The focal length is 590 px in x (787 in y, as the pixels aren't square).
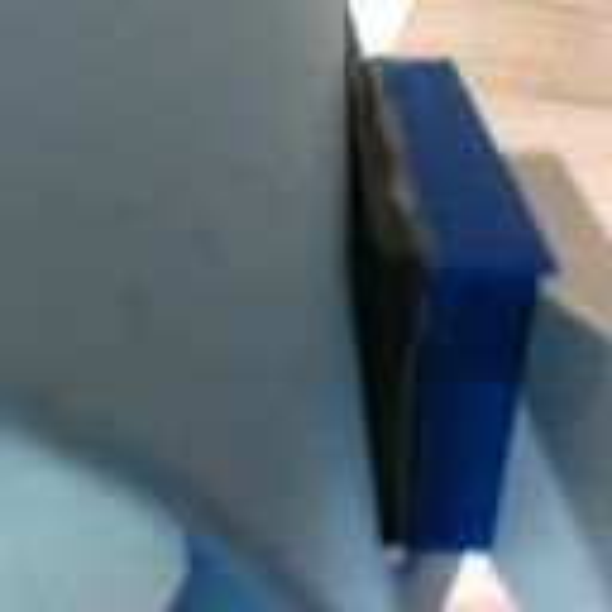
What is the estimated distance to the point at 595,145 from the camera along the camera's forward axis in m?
0.279

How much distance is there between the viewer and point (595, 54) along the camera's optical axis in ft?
0.844

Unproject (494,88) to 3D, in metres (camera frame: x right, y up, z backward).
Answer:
(0.084, 0.073, -0.267)

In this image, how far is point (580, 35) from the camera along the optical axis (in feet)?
0.831

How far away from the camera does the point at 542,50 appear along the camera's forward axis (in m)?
0.257

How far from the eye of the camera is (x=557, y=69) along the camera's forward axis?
0.261 metres

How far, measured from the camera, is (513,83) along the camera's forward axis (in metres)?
0.265

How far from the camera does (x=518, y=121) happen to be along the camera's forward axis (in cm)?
27.4

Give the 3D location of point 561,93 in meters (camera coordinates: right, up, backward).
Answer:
(0.114, 0.071, -0.267)

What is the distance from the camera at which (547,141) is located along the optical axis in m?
0.277

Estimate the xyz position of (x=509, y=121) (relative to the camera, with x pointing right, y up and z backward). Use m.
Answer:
(0.093, 0.063, -0.274)

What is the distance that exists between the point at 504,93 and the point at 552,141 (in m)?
0.031

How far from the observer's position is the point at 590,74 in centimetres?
26.2
